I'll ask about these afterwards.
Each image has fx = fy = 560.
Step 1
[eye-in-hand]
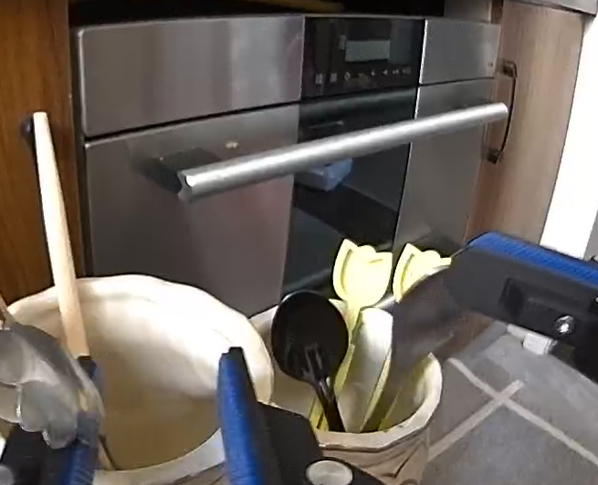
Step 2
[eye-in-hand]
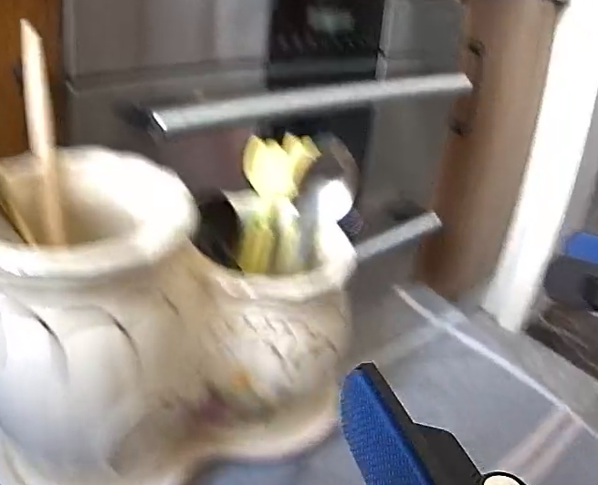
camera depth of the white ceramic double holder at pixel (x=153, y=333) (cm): 18.2
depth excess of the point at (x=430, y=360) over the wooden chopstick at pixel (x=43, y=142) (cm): 17.6
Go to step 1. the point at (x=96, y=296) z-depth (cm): 16.7
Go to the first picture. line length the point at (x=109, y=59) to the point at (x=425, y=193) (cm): 46.8
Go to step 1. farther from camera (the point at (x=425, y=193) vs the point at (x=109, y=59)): point at (x=425, y=193)
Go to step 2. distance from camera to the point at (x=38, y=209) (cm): 20.5
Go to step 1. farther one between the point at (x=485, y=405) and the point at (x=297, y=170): point at (x=297, y=170)
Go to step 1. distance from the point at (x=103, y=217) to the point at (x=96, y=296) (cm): 22.9
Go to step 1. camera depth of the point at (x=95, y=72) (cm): 33.0
